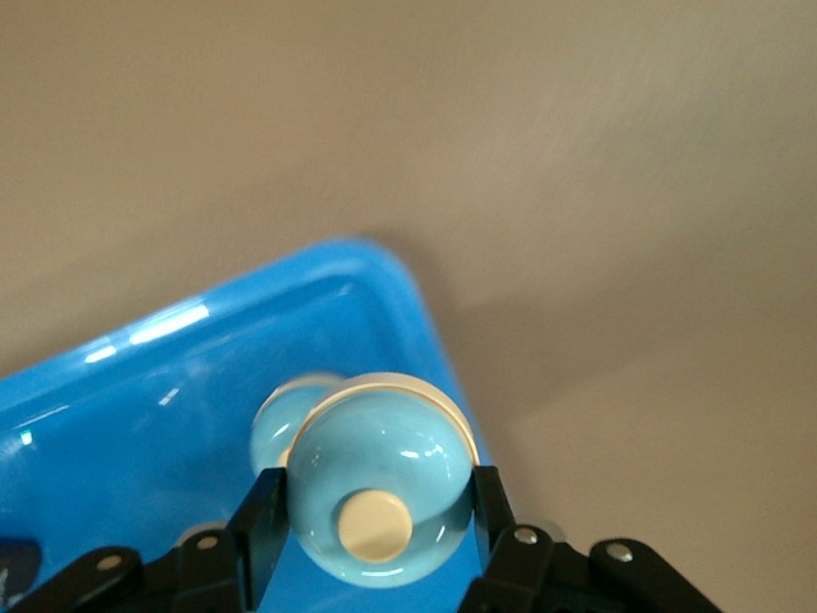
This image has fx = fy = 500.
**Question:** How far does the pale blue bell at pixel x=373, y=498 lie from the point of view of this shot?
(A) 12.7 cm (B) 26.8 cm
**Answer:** (A) 12.7 cm

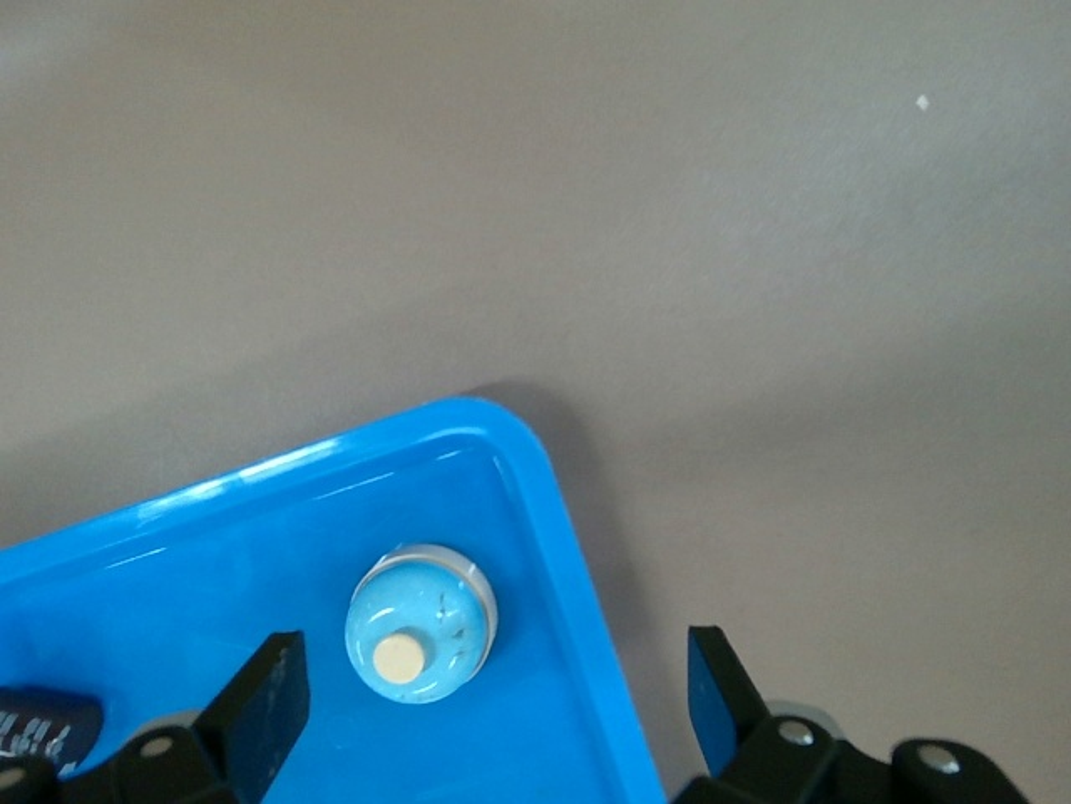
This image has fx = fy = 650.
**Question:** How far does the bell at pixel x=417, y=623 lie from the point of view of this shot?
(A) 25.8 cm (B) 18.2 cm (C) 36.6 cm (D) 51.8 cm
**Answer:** (A) 25.8 cm

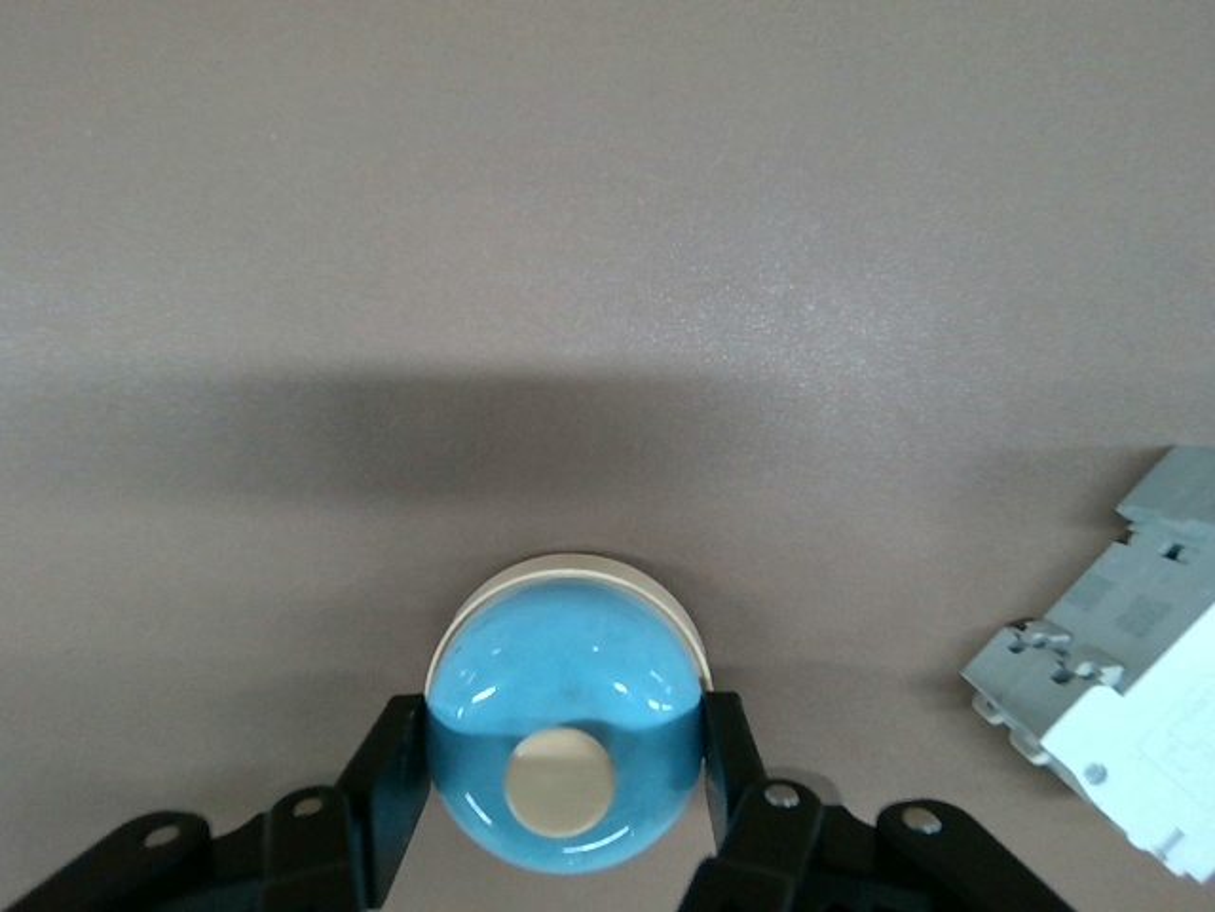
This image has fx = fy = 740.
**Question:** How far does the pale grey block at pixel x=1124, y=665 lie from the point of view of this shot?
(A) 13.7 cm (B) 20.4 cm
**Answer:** (A) 13.7 cm

